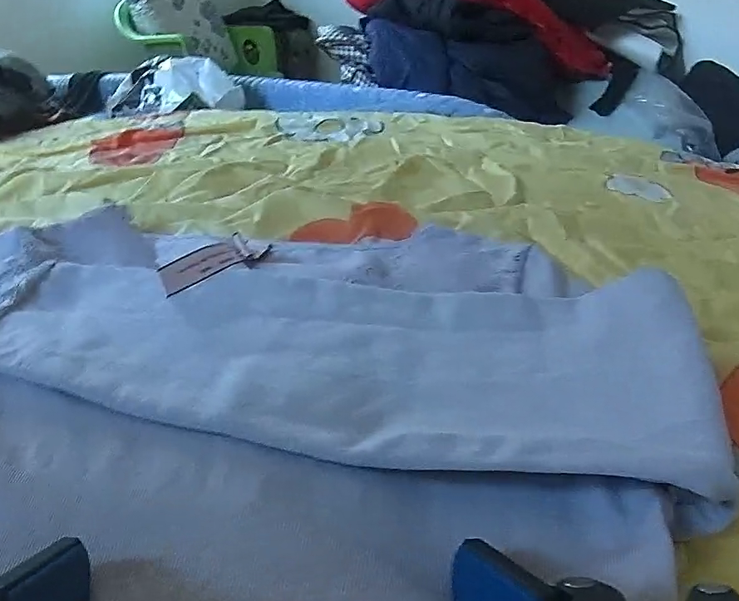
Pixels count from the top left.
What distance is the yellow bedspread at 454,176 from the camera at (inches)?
17.7 in.
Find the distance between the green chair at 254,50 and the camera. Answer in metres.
Somewhere near 2.188 m.
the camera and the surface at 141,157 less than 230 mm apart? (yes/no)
No.
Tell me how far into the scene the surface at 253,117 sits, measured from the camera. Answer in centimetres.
That's 61.8 cm.
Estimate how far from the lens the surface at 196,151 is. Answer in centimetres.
Depth: 50.4 cm.
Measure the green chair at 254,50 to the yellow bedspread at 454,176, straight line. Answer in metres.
About 1.996 m apart.
